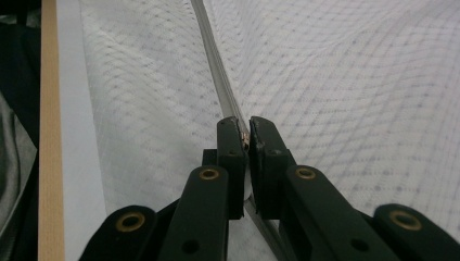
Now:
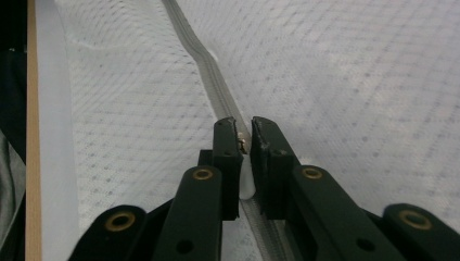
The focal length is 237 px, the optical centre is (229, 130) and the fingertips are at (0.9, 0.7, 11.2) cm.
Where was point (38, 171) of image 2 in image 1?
[57, 150]
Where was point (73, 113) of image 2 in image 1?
[94, 98]
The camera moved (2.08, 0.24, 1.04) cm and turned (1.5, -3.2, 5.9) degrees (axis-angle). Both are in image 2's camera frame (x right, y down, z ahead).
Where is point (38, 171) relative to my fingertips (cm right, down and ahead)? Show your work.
Same point in image 1: (57, 150)
Lens distortion: small
Corrected for the turn = (57, 150) rotated by (-1.5, 3.2, -5.9) degrees = (79, 172)
Disparity in x = 79 - 38 = 41 px
Pixels from centre = 79 - 229 = -150 px
Depth = (focal length * move right - pixels from centre * move ahead) / disparity = (237 * 2.08 - (-150) * 1.04) / 41 = (492.96 - (-156)) / 41 = 648.96 / 41 = 15.8 cm
Right of the camera: about -12.9 cm
Down from the camera: about 2.8 cm
Offset = (right, down, depth) - fingertips = (-12.9, 2.8, 15.8) - (0.9, 0.7, 11.2) = (-13.8, 2.1, 4.6) cm
Would the fingertips close on that exact spot? no
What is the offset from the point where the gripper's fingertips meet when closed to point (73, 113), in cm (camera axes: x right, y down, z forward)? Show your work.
Same point in image 1: (94, 98)
Lens distortion: small
Corrected for the turn = (94, 98) rotated by (-1.5, 3.2, -5.9) degrees = (109, 118)
Disparity in x = 109 - 73 = 36 px
Pixels from centre = 109 - 229 = -120 px
Depth = (focal length * move right - pixels from centre * move ahead) / disparity = (237 * 2.08 - (-120) * 1.04) / 36 = (492.96 - (-124.8)) / 36 = 617.76 / 36 = 17.2 cm
Right of the camera: about -11.5 cm
Down from the camera: about -1.2 cm
Offset = (right, down, depth) - fingertips = (-11.5, -1.2, 17.2) - (0.9, 0.7, 11.2) = (-12.4, -1.9, 6.0) cm
Would the fingertips close on that exact spot? no
